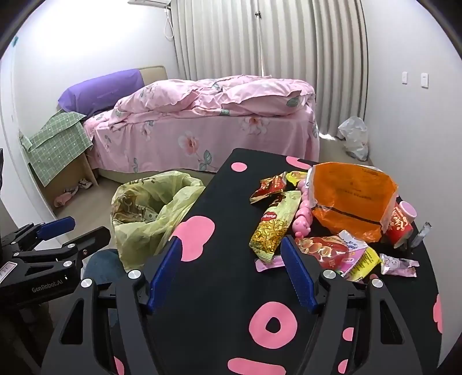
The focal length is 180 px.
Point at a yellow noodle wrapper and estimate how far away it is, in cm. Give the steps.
Pixel: (275, 223)
Edges: (262, 216), (287, 229)
Span in pixels = √((287 - 262)² + (229 - 216)²) = 28 px
True span ≈ 4.1 cm
Distance from the camera = focal length × true span / span in pixels = 180 × 4.1 / 28 = 26.4 cm
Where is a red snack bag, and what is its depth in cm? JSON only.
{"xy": [329, 250], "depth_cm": 19.1}
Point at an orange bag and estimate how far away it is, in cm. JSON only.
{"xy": [353, 198], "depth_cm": 23.3}
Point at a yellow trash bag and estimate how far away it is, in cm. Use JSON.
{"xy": [148, 207], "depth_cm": 43.4}
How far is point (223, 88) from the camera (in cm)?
65.1
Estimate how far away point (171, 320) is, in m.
0.159
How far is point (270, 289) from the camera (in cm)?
19.6
